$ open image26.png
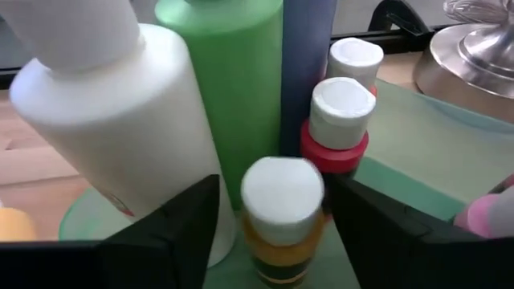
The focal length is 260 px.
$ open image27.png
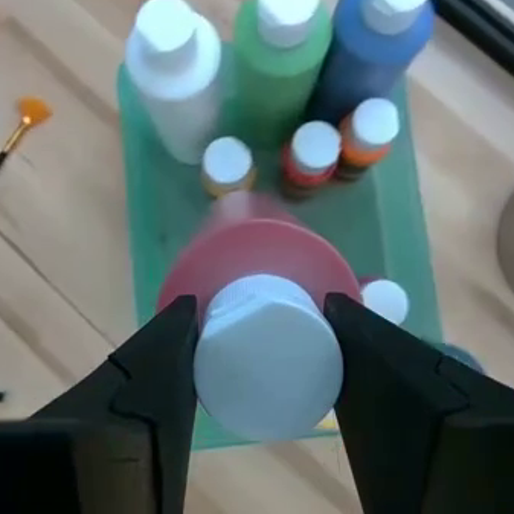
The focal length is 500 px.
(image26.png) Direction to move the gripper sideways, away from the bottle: right.
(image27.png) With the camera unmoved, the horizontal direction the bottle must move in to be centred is right.
